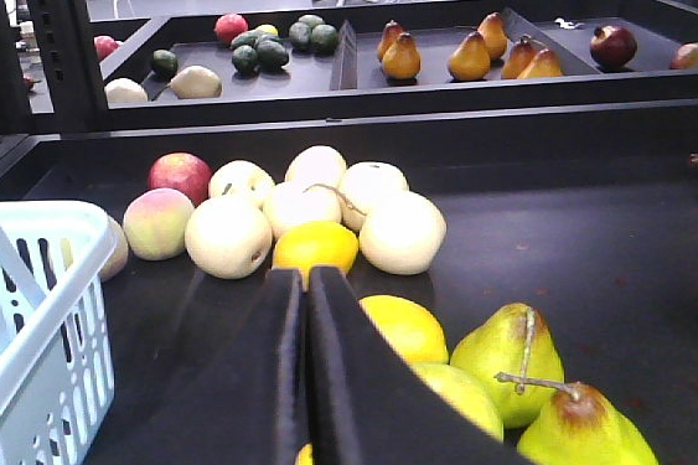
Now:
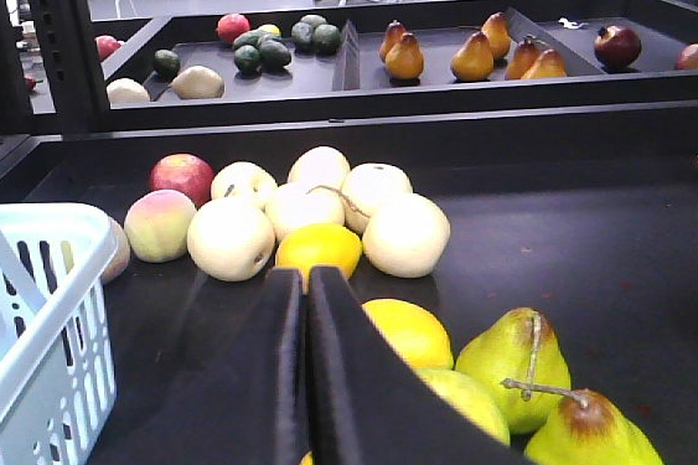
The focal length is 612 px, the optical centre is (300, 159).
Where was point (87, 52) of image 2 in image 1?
[85, 52]
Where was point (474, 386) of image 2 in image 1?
[468, 379]
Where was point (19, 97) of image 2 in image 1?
[17, 97]
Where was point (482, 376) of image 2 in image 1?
[477, 370]
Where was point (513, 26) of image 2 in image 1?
[510, 26]
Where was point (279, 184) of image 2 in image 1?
[276, 182]
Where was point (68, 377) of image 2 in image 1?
[67, 372]
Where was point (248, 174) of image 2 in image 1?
[246, 172]
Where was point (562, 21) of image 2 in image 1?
[558, 21]
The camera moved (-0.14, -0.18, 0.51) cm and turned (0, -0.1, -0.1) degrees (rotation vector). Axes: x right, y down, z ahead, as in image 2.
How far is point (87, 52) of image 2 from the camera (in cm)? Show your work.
In image 1: (85, 52)
Lens distortion: small
Corrected for the turn = (85, 52) rotated by (0, 0.1, 0.1) degrees = (86, 52)
Shift in x = 86 − 87 = -1 px, too small to triangulate
Depth ≈ 84.5 cm
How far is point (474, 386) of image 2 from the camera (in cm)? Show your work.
In image 1: (468, 379)
Lens distortion: small
Corrected for the turn = (468, 379) rotated by (0, 0.1, 0.1) degrees = (469, 379)
Shift in y = 379 − 386 = -7 px, too small to triangulate
Depth ≈ 38.0 cm
